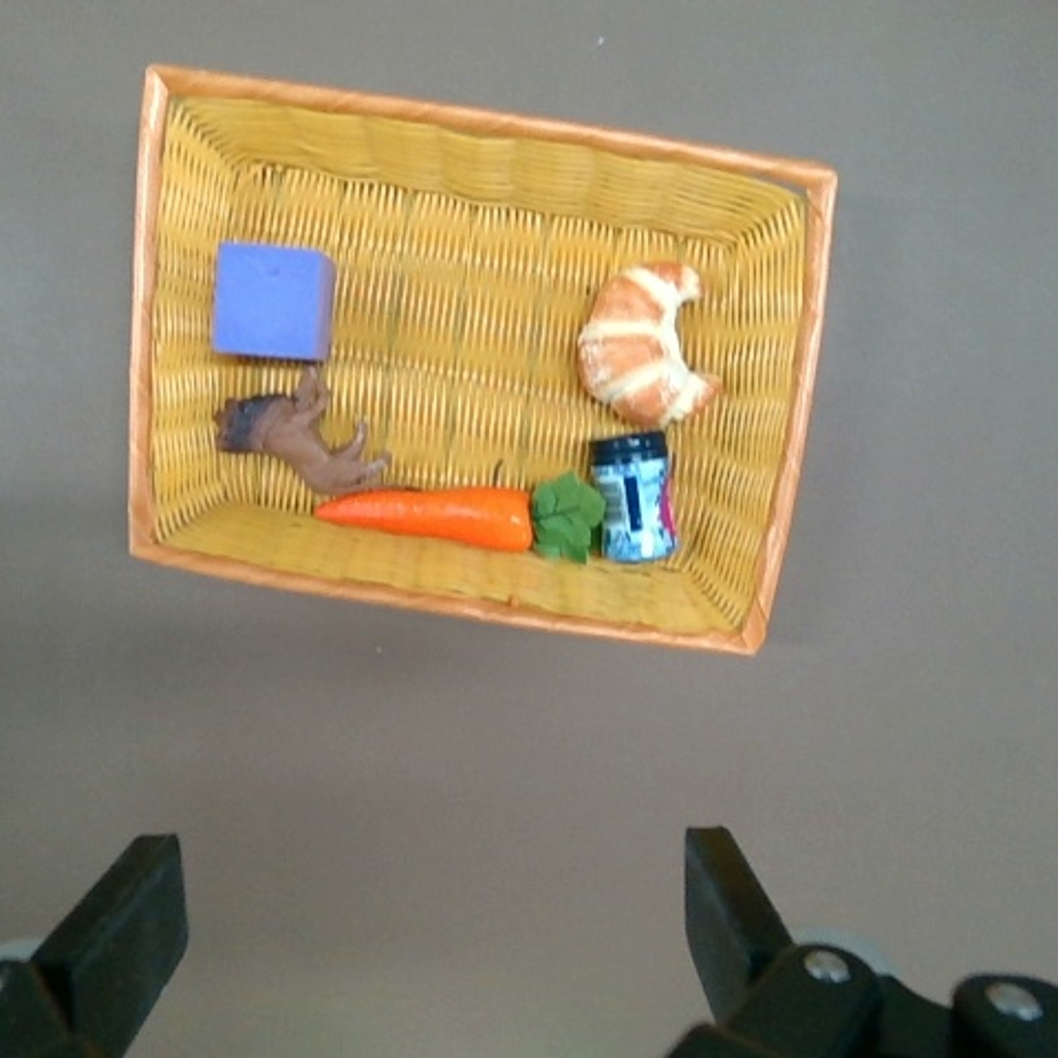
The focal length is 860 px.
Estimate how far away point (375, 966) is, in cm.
61.8
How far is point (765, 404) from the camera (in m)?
0.52
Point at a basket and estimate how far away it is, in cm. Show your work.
Location: (472, 225)
Edge pixels: (136, 315), (808, 413)
Size in the image = sqrt((808 - 136)^2 + (413 - 315)^2) = 679 px
True size ≈ 39.2 cm
Distance from the camera = focal length * true size / size in the image = 860 * 39.2 / 679 = 49.6 cm
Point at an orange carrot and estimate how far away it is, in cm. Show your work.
Location: (486, 516)
Edge pixels: (320, 519), (530, 519)
Size in the image = 530 - 320 = 210 px
True size ≈ 13.7 cm
Distance from the camera = focal length * true size / size in the image = 860 * 13.7 / 210 = 56.1 cm
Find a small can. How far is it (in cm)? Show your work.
Location: (629, 463)
Edge pixels: (627, 434), (642, 561)
Size in the image = sqrt((642 - 627)^2 + (561 - 434)^2) = 128 px
True size ≈ 7.8 cm
Distance from the camera = focal length * true size / size in the image = 860 * 7.8 / 128 = 52.4 cm
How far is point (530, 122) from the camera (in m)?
0.47
